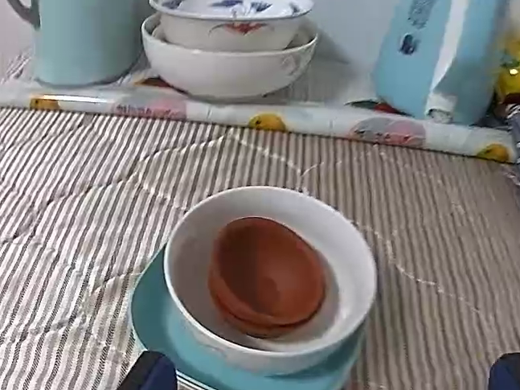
Does the brown clay bowl at column 266, row 277 surpass 10 cm in width?
no
The white ceramic bowl at column 354, row 307 is how far from the camera? Report lengths in centimetres. Just the number.
28.8
Length of the straight line joining the teal plate at column 155, row 315 and the striped quilted table cover at column 21, row 250? Report lengths in centimetres. Just the number.
14.7
Could you estimate how far the teal plate is from the camera? Report lengths in centimetres. Just the number.
29.5
Give me the depth of the brown clay bowl at column 266, row 277. Report lengths in centimetres. Just the number.
30.3
